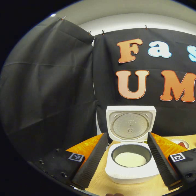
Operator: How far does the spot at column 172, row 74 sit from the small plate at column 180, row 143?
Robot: about 68.8 centimetres
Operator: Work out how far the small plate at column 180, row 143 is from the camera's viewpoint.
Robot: about 36.0 centimetres
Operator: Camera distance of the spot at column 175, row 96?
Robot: about 52.5 centimetres
